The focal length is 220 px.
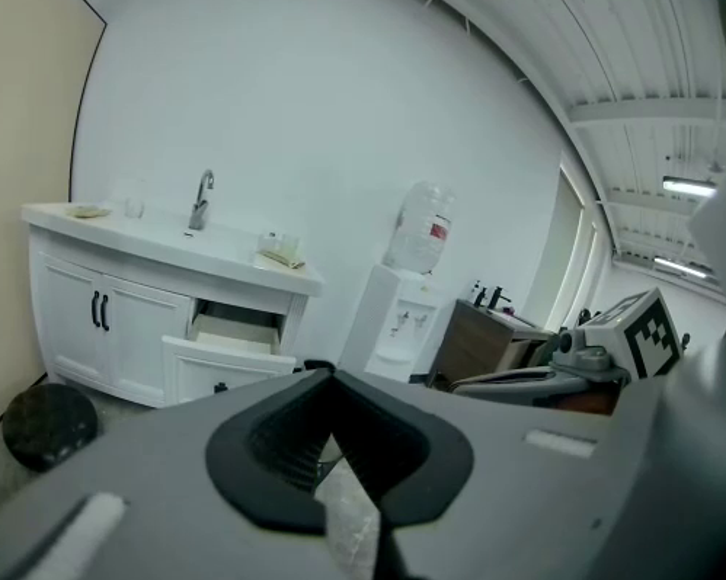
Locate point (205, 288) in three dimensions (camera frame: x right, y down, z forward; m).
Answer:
(-0.432, 0.004, 0.516)

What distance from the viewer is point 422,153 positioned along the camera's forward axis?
3.651 ft

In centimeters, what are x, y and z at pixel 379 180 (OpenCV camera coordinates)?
(9.5, -56.7, 106.9)

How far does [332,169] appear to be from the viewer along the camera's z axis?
957 mm

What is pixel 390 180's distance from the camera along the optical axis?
1.095m

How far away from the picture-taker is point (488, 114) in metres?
1.206

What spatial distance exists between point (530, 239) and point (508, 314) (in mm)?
718

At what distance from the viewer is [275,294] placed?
1.991ft

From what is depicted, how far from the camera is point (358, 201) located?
1065 millimetres

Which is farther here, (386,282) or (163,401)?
(386,282)

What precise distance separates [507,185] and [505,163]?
167 mm

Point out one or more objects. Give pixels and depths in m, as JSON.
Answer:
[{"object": "faucet", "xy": [201, 199], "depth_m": 0.711}, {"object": "white sink cabinet", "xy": [141, 317], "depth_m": 0.457}, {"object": "drawer", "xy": [233, 327], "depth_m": 0.615}]

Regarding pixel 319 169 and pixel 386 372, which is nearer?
pixel 319 169

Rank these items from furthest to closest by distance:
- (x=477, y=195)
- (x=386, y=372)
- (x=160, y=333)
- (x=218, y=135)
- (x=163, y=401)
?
(x=477, y=195)
(x=386, y=372)
(x=218, y=135)
(x=163, y=401)
(x=160, y=333)

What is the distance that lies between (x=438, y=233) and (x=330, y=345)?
0.862 metres

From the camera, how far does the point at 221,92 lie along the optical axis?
2.032 feet

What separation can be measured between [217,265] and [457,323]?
5.195ft

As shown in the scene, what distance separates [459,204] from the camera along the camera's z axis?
1.330 metres
